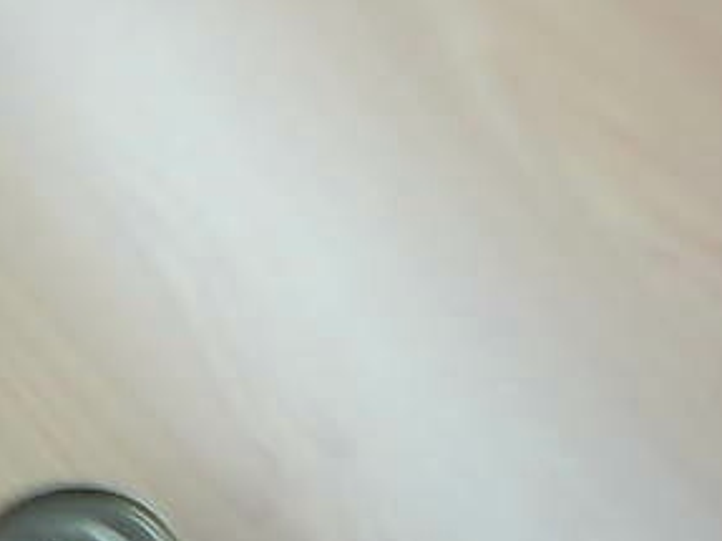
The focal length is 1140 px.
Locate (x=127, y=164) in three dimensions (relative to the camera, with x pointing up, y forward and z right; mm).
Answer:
(35, 379, -78)

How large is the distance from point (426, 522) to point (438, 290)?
8.1 cm

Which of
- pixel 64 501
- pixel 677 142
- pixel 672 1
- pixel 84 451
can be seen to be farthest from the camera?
pixel 672 1

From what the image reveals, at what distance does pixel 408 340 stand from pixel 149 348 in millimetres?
85

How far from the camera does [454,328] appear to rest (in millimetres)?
384

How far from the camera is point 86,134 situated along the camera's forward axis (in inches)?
15.00

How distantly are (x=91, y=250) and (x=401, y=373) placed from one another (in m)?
0.11

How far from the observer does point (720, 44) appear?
47.5 cm

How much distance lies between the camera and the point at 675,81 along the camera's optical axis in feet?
1.51

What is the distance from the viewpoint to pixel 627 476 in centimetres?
37.6

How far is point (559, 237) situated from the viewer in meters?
0.41

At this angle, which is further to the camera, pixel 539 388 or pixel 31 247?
pixel 539 388

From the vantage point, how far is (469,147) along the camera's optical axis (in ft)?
1.38

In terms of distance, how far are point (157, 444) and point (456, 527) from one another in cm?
9.5

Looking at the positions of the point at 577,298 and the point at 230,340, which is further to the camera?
the point at 577,298

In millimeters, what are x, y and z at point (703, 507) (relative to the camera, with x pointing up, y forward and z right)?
(-77, 378, 110)

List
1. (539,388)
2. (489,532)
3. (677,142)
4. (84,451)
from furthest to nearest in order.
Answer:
(677,142), (539,388), (489,532), (84,451)

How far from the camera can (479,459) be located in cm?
36.4

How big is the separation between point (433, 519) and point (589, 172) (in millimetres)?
149

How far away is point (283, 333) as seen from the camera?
0.37 meters

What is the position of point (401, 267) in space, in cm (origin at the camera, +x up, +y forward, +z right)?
(0.1, 38.9, 1.3)

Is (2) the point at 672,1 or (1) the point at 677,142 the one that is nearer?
(1) the point at 677,142

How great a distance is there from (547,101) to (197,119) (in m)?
0.13
